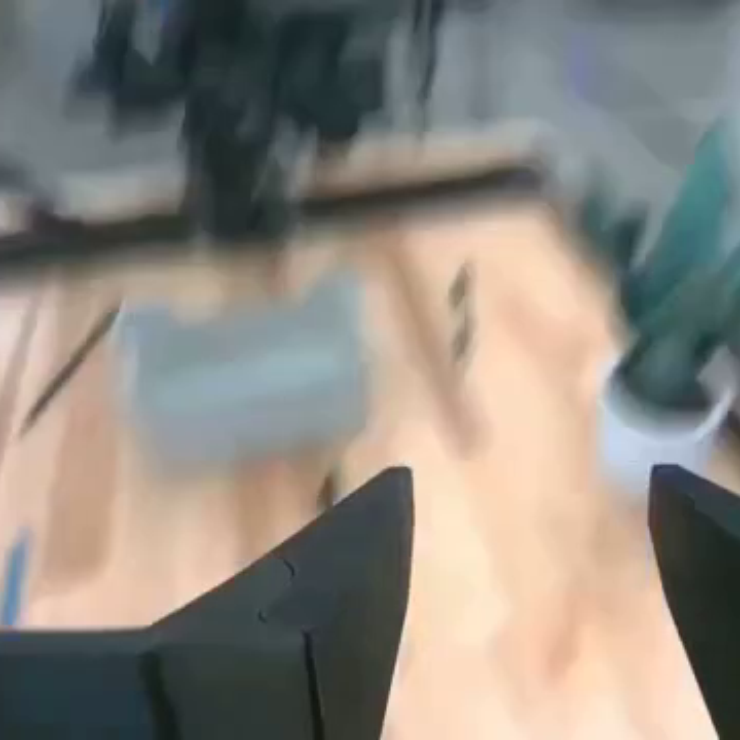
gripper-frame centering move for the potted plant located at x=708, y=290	right by 13.5 cm, then down by 3.8 cm
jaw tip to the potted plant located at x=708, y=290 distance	33.0 cm
